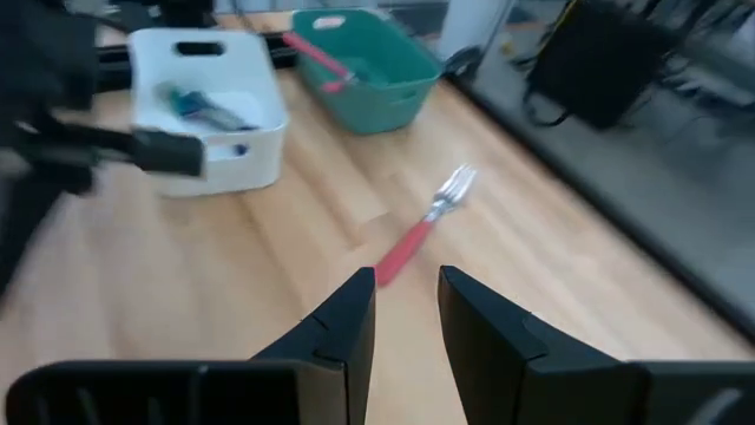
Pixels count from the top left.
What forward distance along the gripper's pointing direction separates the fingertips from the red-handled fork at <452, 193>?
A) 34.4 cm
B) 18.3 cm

A)

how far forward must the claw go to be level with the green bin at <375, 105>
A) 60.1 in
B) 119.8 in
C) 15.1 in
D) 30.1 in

C)

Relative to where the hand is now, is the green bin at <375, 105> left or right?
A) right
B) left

B)

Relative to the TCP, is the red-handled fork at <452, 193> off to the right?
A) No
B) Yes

B)

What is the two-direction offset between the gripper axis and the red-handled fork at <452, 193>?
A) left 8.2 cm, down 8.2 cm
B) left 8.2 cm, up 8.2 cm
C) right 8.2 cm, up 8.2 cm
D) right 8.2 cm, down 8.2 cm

D)

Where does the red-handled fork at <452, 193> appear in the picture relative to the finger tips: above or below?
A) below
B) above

B)

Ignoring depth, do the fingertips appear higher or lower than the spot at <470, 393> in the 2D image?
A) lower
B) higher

B)

